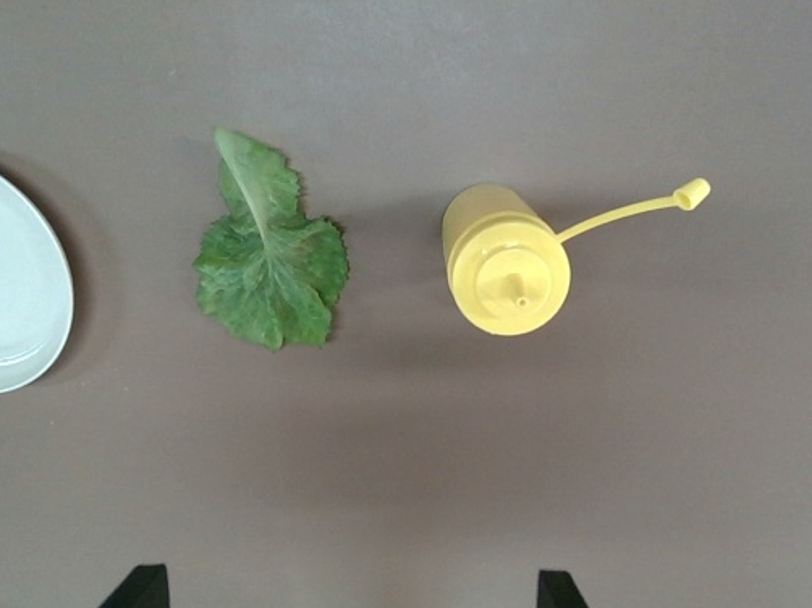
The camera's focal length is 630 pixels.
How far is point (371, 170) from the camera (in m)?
0.465
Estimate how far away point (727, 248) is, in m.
0.473
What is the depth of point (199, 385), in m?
0.537
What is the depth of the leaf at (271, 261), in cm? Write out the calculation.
True size ≈ 14.2 cm
Edge pixels: (259, 342), (287, 165)
Apparent size = √((287 − 259)² + (342 − 165)²) = 179 px
Distance from the camera = focal length × true size ÷ apparent size = 630 × 14.2 ÷ 179 = 50.0 cm
